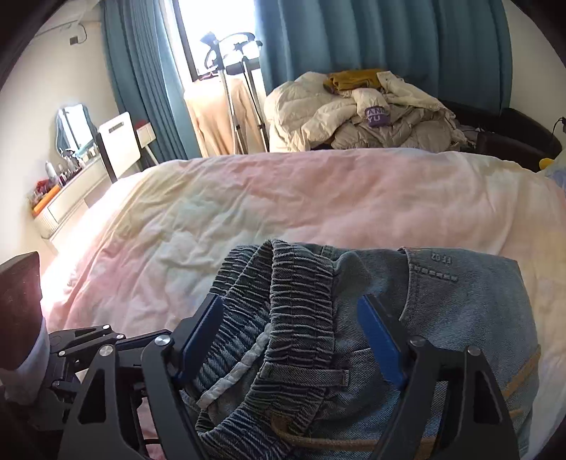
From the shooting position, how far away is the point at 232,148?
1.245 metres

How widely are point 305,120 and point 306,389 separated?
923 millimetres

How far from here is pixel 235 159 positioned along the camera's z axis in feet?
1.447

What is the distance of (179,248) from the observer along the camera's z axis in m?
0.305

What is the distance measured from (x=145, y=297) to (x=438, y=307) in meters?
0.339

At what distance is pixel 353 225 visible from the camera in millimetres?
280

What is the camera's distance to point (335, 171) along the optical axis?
0.356 metres

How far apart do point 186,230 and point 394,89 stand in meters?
0.945

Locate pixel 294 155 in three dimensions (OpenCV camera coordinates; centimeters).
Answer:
(1.3, -16.4, 41.1)

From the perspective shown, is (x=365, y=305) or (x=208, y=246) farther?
(x=208, y=246)

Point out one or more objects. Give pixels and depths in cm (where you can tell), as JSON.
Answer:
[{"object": "metal stand", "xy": [230, 88], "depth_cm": 102.9}, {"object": "brown drawstring", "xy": [330, 443]}, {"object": "dressing table", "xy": [71, 198]}, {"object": "pink duvet", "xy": [318, 198], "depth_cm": 33.0}]

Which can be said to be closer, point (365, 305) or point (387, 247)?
point (365, 305)

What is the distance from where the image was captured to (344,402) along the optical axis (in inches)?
4.06

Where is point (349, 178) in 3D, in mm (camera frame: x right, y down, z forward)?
(102, -99, 341)

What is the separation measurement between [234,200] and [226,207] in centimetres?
1.8

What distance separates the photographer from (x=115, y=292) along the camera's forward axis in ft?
0.841

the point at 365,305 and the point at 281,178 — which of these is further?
the point at 281,178

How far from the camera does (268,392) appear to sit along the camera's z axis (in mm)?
106
